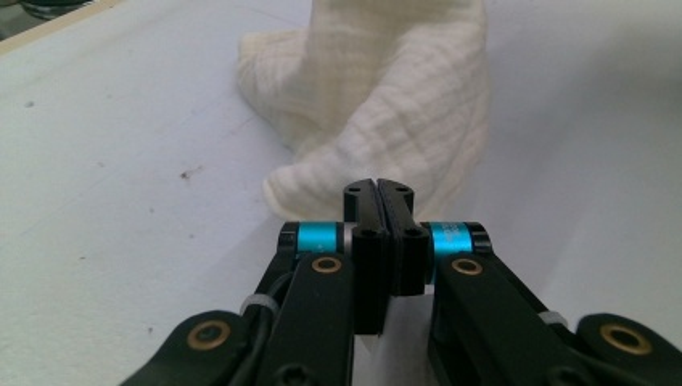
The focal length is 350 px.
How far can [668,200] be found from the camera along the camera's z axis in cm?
18.1

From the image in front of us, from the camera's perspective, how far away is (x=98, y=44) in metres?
0.302

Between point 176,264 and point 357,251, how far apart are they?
0.127 meters

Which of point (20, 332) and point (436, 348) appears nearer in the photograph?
point (436, 348)

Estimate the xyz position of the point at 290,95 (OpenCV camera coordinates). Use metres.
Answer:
(-0.029, -0.055, 0.198)

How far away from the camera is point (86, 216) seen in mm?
191

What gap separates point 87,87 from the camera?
265 mm

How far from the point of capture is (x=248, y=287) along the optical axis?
0.163m

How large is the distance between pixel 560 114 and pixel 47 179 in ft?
1.052

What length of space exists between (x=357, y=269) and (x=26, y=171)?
0.795ft

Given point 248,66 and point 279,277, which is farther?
point 248,66

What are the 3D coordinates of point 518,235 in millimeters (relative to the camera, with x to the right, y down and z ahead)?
(88, 21, 172)

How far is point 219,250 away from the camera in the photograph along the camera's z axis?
0.175 metres

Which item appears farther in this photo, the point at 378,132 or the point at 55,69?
the point at 55,69

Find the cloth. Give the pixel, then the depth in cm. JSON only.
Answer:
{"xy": [378, 103], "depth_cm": 13.8}

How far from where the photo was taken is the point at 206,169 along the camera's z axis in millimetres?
207

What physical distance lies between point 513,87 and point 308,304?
236 mm

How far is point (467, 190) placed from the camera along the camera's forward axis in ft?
0.623
